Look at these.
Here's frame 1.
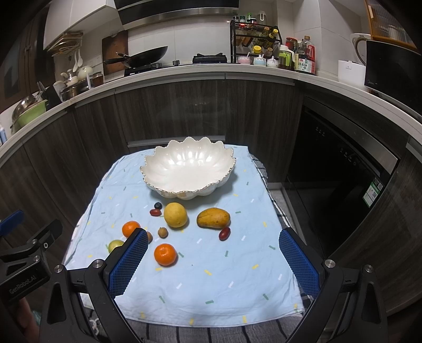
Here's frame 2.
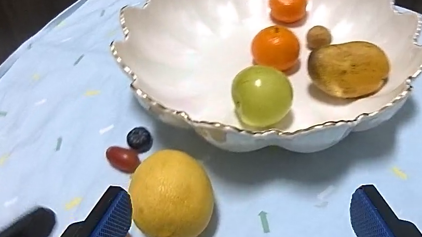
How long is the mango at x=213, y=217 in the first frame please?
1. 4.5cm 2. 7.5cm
2
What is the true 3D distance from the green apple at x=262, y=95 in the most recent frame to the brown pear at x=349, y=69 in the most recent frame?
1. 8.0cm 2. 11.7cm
1
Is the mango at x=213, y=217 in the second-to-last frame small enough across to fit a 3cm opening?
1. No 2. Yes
1
